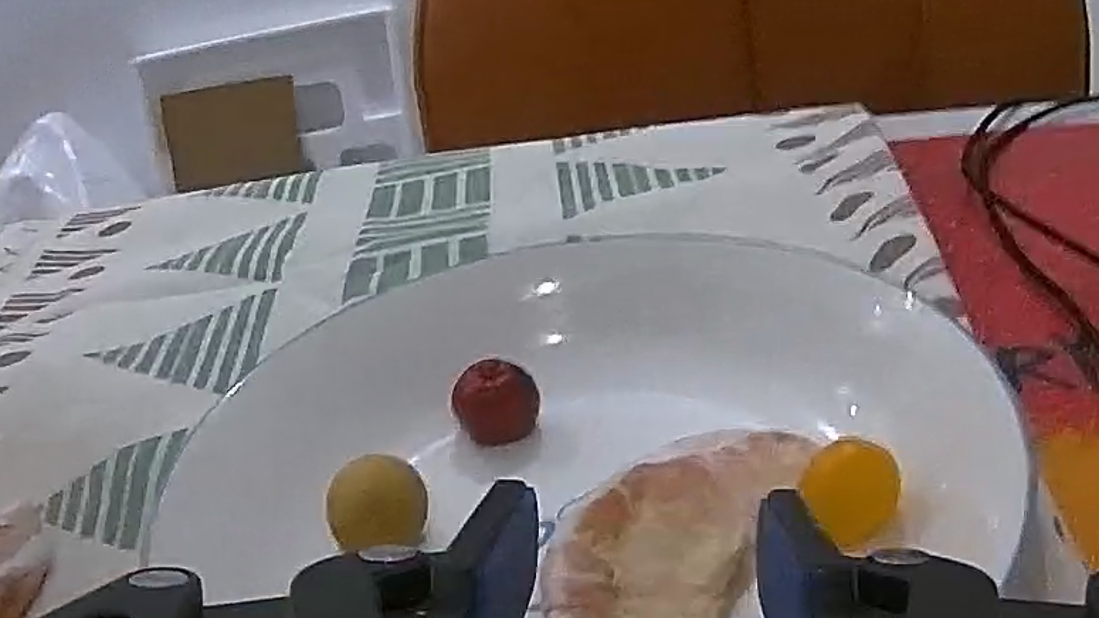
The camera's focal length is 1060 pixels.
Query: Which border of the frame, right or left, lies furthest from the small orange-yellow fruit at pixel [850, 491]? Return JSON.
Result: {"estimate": "left"}
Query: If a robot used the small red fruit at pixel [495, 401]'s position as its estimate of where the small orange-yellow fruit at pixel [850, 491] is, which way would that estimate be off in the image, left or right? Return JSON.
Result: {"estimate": "left"}
